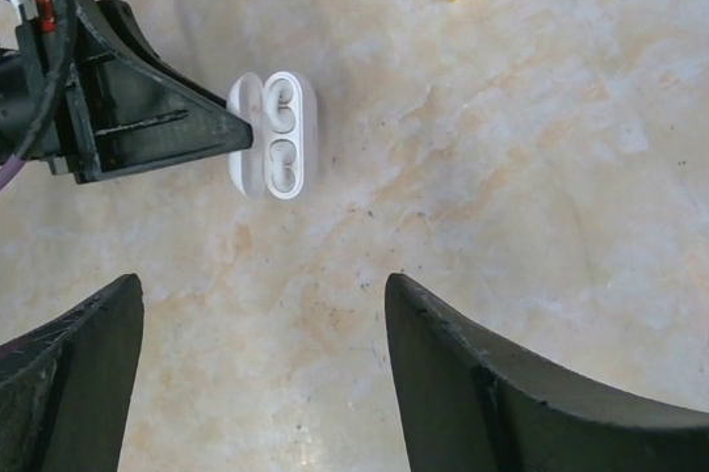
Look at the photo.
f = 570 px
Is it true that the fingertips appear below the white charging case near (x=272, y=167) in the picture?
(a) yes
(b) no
a
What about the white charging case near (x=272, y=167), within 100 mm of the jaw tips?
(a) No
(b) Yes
a
